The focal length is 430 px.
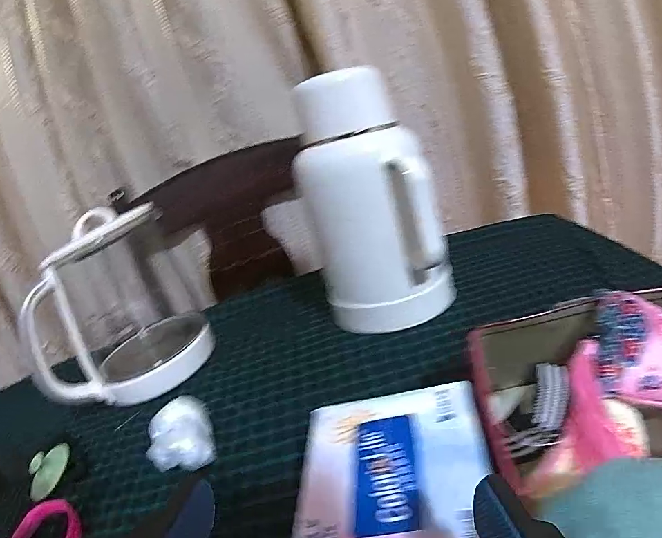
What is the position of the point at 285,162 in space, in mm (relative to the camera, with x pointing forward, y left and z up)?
(705, 77, 183)

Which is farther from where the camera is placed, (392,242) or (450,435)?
(392,242)

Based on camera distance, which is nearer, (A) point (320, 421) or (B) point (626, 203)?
(A) point (320, 421)

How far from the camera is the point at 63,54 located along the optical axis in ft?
2.017

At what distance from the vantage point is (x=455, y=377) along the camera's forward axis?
302 millimetres

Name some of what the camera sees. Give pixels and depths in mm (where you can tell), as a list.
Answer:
- tissue pack (392, 503): 153 mm
- green cloth (648, 523)
- pink patterned pouch (655, 350): 178 mm
- cream curtain (206, 53): 647 mm

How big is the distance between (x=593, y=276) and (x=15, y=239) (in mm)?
906

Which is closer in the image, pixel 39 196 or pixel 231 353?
pixel 231 353

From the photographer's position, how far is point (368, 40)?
0.661m

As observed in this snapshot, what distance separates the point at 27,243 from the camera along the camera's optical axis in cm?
66.3

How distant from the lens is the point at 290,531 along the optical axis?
8.18 inches

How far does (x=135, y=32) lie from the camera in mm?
596

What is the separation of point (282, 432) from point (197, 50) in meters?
0.646

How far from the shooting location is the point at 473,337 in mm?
241

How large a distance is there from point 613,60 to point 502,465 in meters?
0.801

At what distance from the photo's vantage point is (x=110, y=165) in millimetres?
701

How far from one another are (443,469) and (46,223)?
2.342 feet

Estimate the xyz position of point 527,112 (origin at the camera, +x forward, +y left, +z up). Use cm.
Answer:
(67.0, -33.8, 29.7)
